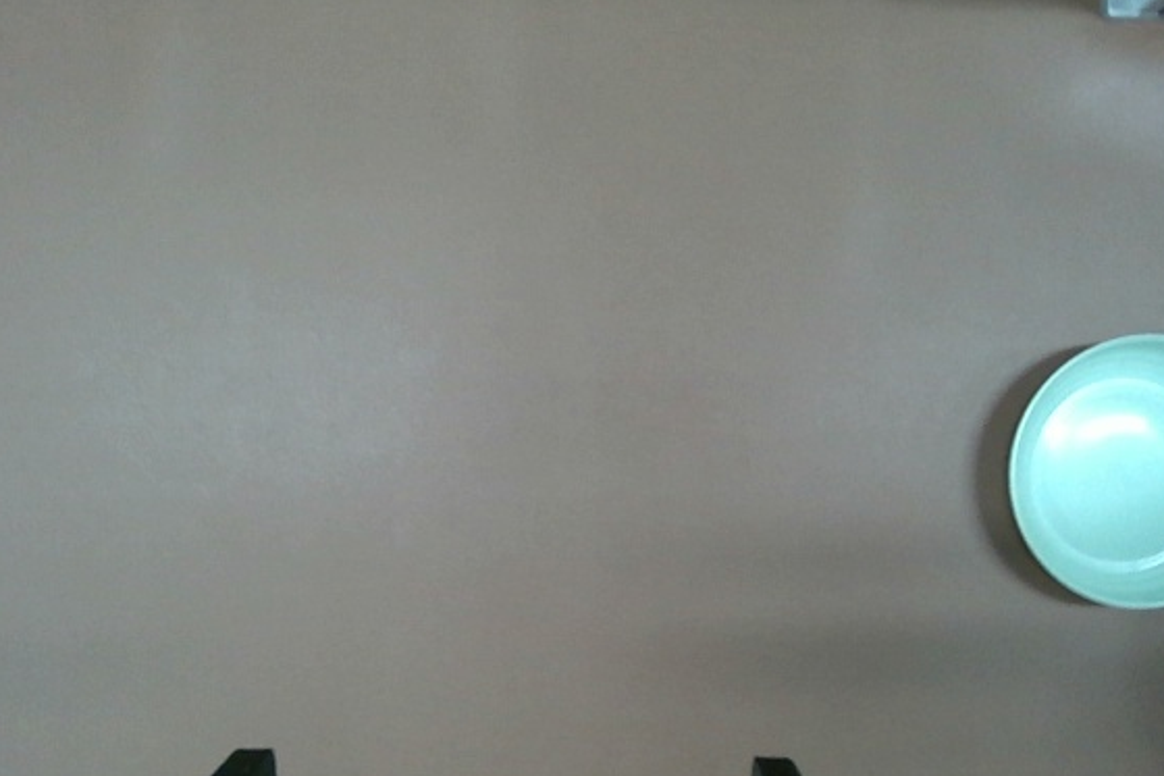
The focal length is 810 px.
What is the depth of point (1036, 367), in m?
0.60
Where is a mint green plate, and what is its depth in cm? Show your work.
Position in the image: (1115, 473)
Edges: (1117, 340), (1117, 606)
Span in the image = 606 - 340 = 266 px
Real span ≈ 19.5 cm
Depth = focal length · real span / span in the image = 810 · 19.5 / 266 = 59.4 cm
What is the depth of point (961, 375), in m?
0.60
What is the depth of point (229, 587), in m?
0.60
